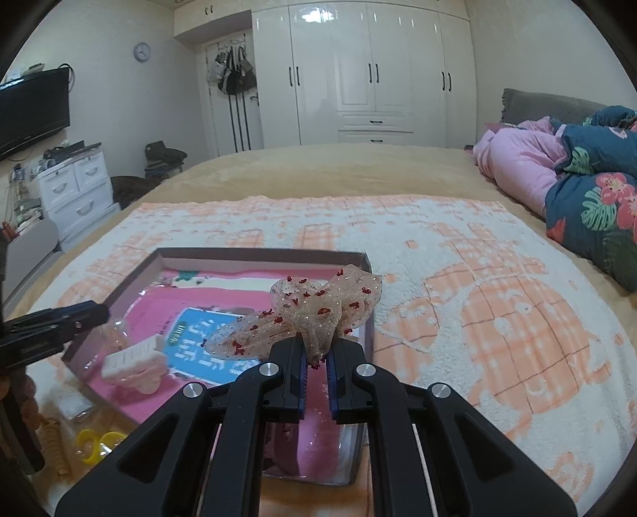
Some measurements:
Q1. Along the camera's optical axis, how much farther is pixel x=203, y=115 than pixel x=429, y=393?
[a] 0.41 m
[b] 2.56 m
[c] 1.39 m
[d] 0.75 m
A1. [b] 2.56 m

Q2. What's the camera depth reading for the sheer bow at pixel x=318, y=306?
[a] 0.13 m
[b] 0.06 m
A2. [a] 0.13 m

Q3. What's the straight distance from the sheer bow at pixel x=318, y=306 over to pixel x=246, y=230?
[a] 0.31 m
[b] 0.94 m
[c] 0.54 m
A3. [a] 0.31 m

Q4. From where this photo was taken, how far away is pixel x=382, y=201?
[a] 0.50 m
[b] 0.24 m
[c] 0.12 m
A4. [a] 0.50 m

